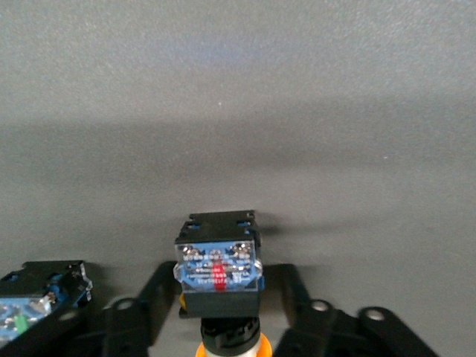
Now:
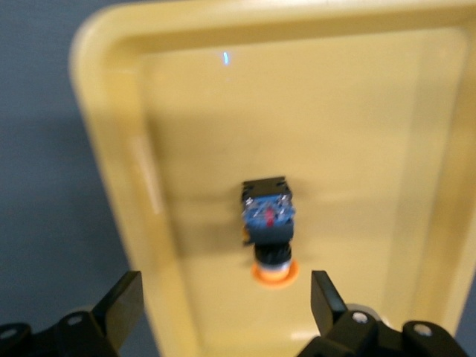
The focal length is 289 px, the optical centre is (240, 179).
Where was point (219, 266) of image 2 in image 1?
out of view
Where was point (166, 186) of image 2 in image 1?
out of view
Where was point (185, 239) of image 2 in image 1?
out of view
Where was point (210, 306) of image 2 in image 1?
out of view
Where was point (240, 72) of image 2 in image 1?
out of view
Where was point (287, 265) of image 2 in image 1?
moved
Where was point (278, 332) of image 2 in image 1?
out of view
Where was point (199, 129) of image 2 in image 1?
out of view
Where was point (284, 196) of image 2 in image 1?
moved
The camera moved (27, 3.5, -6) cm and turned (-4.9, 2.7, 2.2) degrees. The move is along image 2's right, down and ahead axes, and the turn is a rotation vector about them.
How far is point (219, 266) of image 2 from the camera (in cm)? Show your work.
In image 1: out of view, so can't triangulate
Depth ≈ 25.4 cm
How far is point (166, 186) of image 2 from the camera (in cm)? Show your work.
In image 1: out of view, so can't triangulate
Depth ≈ 21.9 cm
